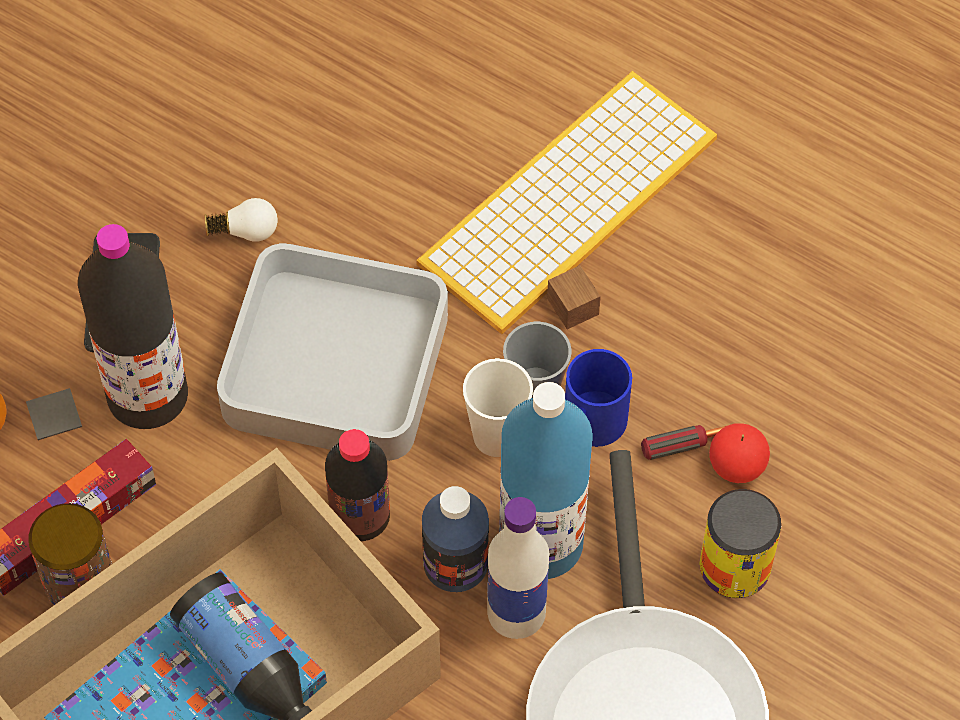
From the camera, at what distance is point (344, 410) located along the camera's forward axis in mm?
2737

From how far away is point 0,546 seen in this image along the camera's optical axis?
2.612 meters

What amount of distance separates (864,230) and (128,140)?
2.760 feet

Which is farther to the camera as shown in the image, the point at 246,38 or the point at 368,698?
the point at 246,38

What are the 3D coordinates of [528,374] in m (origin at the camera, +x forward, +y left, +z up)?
(2.759, -0.052, -0.016)

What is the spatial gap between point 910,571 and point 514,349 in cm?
47.6

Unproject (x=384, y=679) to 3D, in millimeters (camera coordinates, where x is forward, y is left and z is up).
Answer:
(2478, 93, -310)

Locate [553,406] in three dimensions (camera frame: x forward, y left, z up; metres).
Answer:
(2.389, -0.069, -0.044)

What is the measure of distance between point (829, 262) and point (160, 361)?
2.479 ft

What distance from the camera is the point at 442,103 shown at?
9.657 ft

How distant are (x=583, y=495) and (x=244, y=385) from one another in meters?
0.437

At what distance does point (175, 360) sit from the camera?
2.658 meters

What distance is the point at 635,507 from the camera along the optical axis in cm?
262.2

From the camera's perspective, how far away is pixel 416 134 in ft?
9.585

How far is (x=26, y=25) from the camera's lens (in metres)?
2.998

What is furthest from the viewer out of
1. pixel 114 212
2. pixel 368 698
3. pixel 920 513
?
pixel 114 212

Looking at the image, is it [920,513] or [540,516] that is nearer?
[540,516]

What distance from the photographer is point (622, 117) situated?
291.3 cm

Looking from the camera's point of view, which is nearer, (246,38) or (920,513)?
(920,513)

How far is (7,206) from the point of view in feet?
9.418

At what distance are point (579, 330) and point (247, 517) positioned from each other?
1.420ft

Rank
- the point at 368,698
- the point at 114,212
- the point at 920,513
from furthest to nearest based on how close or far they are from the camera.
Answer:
the point at 114,212 → the point at 920,513 → the point at 368,698

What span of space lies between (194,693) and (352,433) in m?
0.303
